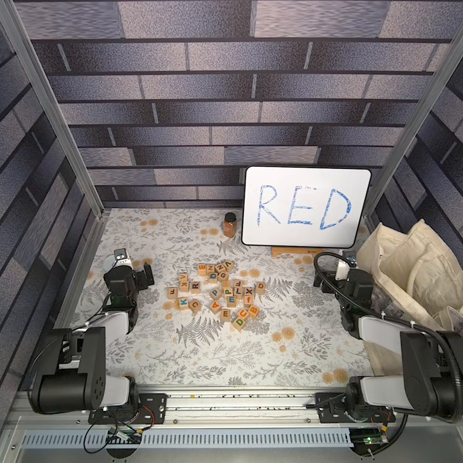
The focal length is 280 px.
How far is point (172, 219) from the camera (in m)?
1.205
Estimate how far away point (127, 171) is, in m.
1.119
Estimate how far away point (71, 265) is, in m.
1.061
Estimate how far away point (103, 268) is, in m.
0.979
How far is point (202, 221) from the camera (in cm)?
119.9
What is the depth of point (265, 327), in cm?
90.5
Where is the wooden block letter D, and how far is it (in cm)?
(238, 323), 88.1 cm
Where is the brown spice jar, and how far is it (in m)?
(230, 223), 1.081 m
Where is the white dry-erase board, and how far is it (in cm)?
(283, 206), 98.0 cm
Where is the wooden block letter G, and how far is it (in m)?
(195, 305), 0.919 m
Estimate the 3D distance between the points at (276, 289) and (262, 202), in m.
0.309
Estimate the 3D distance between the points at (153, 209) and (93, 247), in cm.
29.3
